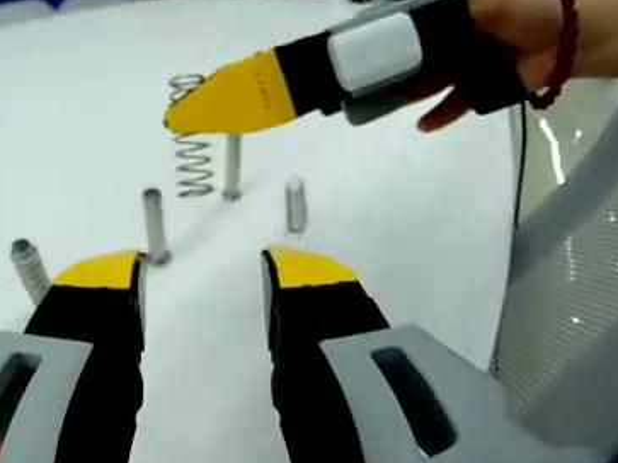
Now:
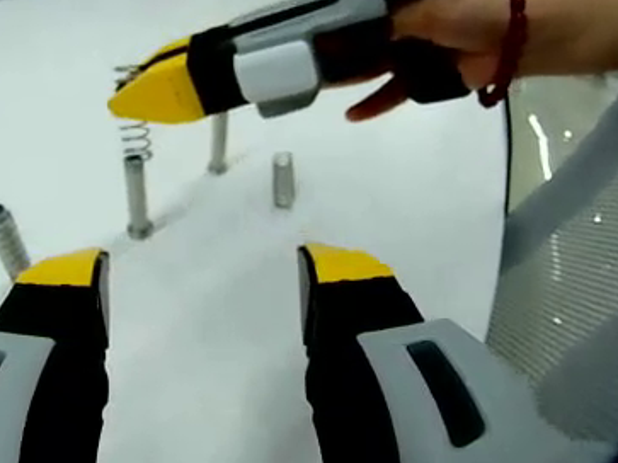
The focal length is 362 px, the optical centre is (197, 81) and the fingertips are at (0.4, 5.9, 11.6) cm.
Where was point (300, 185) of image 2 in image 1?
[312, 209]
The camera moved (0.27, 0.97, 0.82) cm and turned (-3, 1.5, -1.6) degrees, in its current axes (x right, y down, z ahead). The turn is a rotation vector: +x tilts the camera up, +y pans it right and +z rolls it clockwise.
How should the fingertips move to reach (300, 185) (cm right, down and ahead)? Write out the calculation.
Match in image 1: (312, 209)
Lens distortion: too large to triangulate
Depth by eye: about 26.4 cm
Right of the camera: about 8.0 cm
Down from the camera: about 8.0 cm
Offset = (right, down, depth) - fingertips = (8.0, 8.0, 26.4) - (0.4, 5.9, 11.6) = (7.6, 2.1, 14.8) cm
Would closing now pinch that exact spot? no
